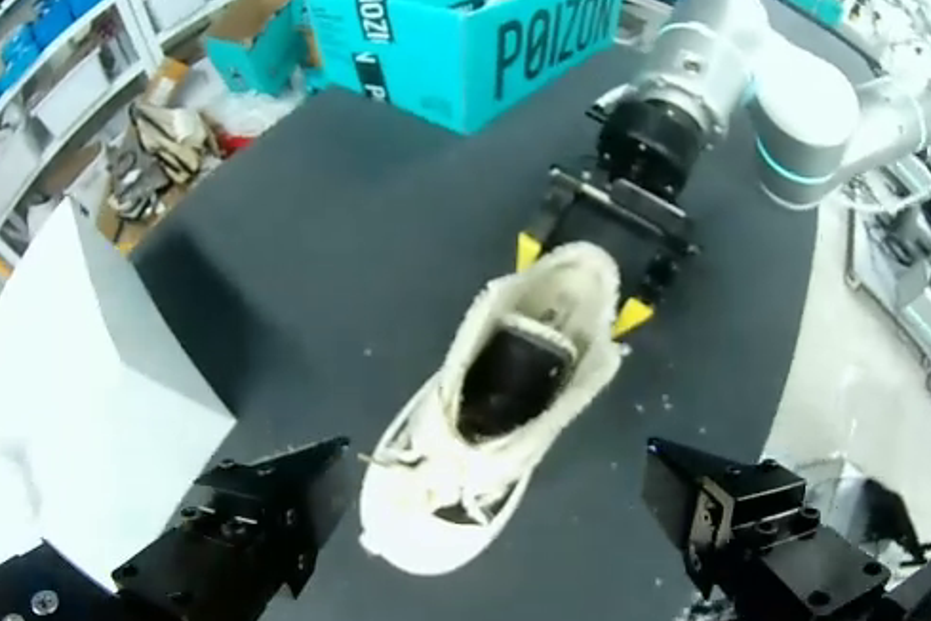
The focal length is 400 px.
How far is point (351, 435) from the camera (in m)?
0.275
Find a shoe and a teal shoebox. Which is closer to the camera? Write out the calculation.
Shoe: at (534, 353), depth ≈ 23.2 cm
Teal shoebox: at (450, 33), depth ≈ 31.9 cm
Depths: 23.2 < 31.9
Closer: shoe
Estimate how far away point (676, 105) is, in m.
0.259
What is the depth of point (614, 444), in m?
0.283
